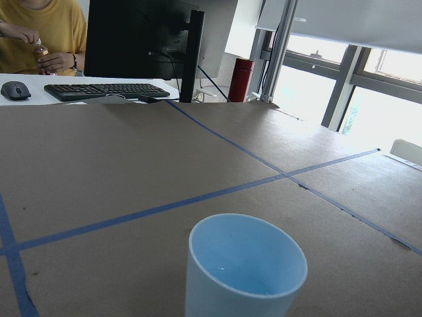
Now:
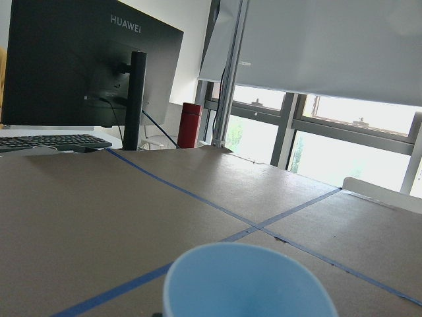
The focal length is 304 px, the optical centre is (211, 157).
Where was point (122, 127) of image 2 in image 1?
[180, 80]
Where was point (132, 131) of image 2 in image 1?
[188, 86]
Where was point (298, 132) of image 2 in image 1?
[357, 88]
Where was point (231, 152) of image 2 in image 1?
[277, 107]
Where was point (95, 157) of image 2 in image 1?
[157, 108]
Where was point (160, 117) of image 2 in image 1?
[214, 71]
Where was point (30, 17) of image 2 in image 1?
out of view
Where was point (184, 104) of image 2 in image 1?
[237, 59]
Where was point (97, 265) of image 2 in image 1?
[160, 188]
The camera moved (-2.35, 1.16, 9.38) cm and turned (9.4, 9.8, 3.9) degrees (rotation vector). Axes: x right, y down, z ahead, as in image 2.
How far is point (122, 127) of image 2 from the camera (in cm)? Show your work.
Same point in image 1: (180, 80)
Lens distortion: small
With the camera's turn undone = (180, 80) rotated by (-9.4, -9.8, -3.9) degrees = (124, 134)
Shift in y = 134 − 127 = 7 px, too small to triangulate
Depth ≈ 87.3 cm
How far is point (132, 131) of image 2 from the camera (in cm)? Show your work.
Same point in image 1: (188, 86)
Lens distortion: small
With the camera's turn undone = (188, 86) rotated by (-9.4, -9.8, -3.9) degrees = (132, 139)
Shift in y = 139 − 131 = 8 px, too small to triangulate
Depth ≈ 78.5 cm
